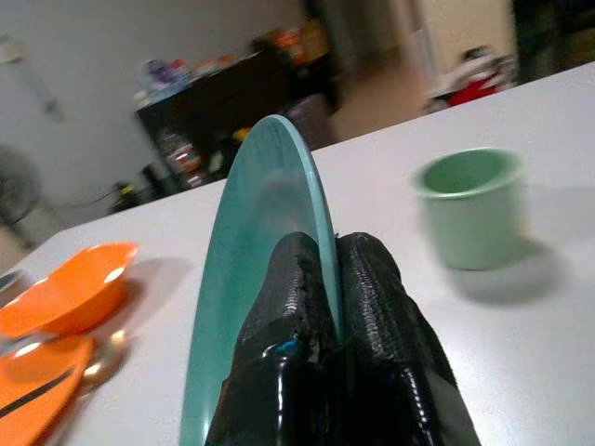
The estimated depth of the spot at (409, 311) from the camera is 0.066 m.
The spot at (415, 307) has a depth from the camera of 0.068 m.
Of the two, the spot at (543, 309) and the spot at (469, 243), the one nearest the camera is the spot at (543, 309).
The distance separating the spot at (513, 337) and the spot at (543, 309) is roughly 0.032 m.
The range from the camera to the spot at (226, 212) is 0.223 m.
